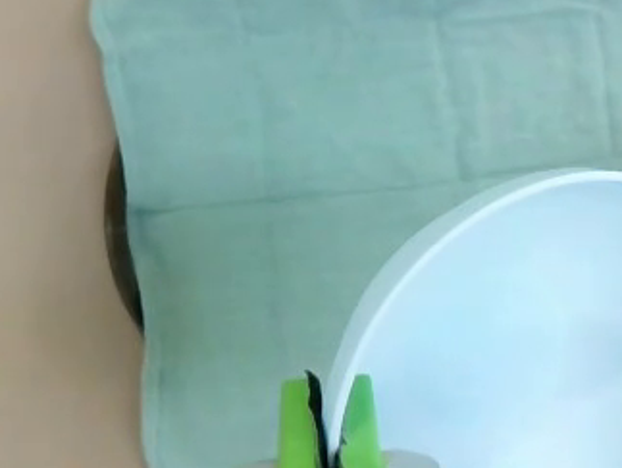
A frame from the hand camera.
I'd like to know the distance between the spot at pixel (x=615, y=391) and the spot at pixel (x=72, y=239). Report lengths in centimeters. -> 30.6cm
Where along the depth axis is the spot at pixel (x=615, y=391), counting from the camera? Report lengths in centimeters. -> 17.2cm
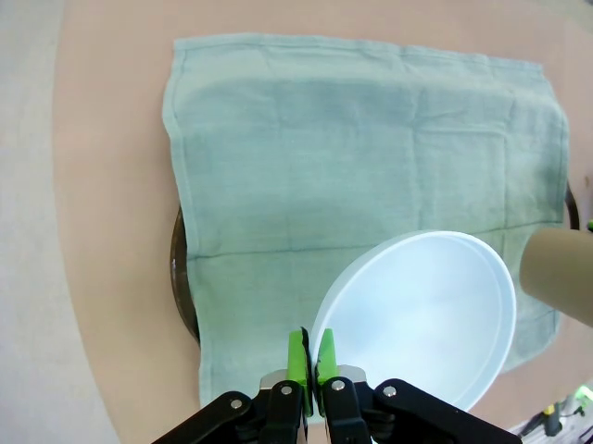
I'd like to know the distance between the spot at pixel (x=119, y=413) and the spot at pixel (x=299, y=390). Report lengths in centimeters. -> 26.5cm
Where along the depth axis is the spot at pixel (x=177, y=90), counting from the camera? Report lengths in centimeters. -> 22.6cm
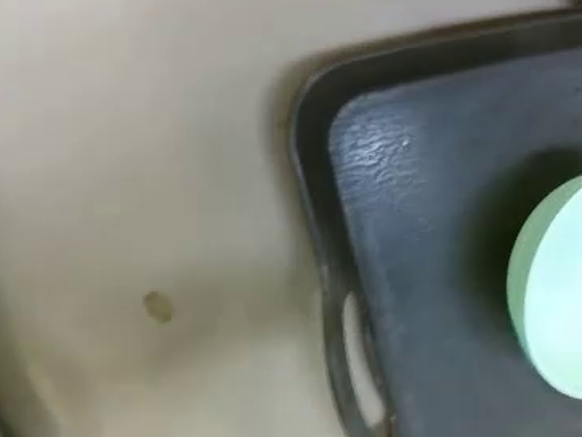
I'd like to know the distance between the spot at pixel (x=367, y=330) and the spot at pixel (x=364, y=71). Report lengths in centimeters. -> 12.3cm
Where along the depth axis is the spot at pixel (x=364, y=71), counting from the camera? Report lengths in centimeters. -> 24.8cm
